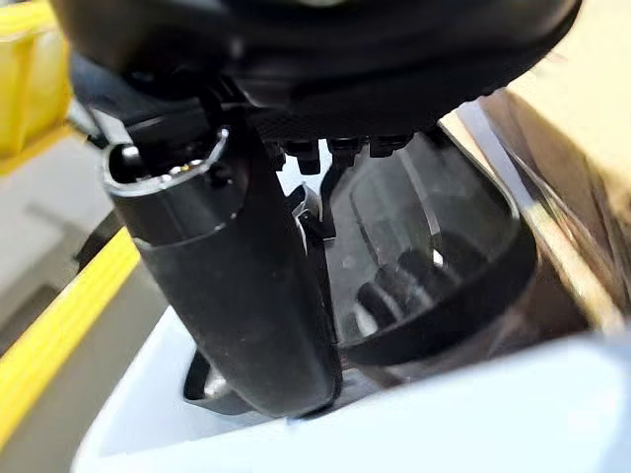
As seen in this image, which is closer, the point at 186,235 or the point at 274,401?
the point at 186,235

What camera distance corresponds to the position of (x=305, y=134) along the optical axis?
71 mm

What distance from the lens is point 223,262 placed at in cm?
6.2

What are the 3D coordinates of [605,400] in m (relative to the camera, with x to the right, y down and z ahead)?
(0.109, 0.058, 0.109)

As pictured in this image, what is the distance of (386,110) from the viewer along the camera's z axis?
62mm

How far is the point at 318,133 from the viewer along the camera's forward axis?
2.77 inches

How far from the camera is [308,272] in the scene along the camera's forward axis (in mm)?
76

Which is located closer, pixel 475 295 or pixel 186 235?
pixel 186 235

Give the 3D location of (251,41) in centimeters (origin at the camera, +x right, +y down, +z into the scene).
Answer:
(-1.0, -3.2, 4.6)

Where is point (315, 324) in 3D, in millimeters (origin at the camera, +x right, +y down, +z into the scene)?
(0, 20, 78)

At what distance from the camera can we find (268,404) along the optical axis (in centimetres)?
9.1

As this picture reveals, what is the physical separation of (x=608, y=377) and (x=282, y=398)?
0.13m

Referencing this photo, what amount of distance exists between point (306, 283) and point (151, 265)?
3.5 centimetres

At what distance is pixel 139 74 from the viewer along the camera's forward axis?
0.05 m

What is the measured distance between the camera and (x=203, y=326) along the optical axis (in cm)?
7.2

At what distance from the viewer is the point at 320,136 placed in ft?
0.23

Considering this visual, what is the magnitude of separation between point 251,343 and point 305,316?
15mm

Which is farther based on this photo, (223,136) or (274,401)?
(274,401)

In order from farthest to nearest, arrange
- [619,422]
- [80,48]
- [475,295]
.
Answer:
1. [475,295]
2. [619,422]
3. [80,48]

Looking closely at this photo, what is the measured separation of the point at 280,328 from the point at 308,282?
1.3 cm

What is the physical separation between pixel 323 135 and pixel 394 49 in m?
0.03

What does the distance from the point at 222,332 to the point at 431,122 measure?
2.71 inches

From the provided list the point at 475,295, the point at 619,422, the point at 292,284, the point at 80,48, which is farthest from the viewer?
the point at 475,295
